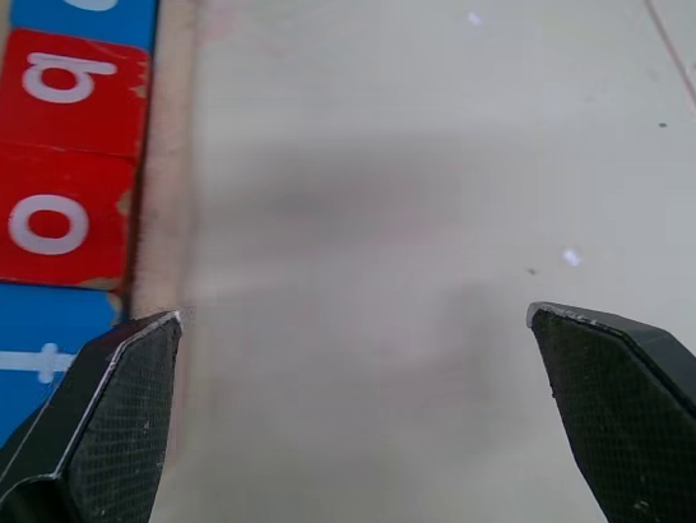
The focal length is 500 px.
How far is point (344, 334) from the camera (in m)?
0.12
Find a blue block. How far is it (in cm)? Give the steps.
Pixel: (124, 22)
Edges: (13, 25), (154, 25)
Span in pixels = 154 - 13 = 141 px
True span: about 3.3 cm
Distance from the camera = focal length * true span / span in pixels = 500 * 3.3 / 141 = 11.7 cm
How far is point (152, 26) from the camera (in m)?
0.13
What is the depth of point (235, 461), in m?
0.11
